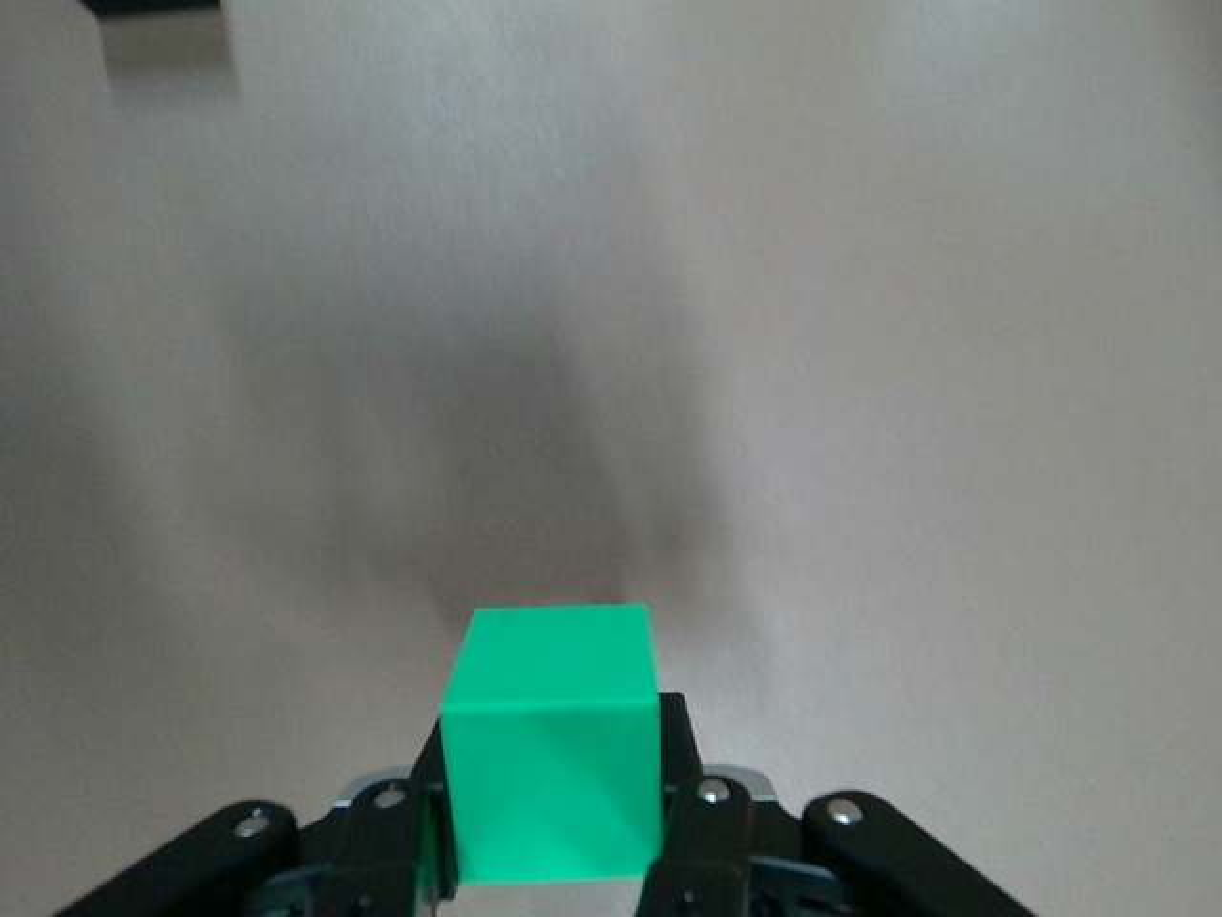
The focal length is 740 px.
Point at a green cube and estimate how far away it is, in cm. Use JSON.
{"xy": [548, 707], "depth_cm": 12.0}
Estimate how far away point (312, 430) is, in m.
0.207
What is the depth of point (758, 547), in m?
0.209
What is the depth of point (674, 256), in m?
0.212
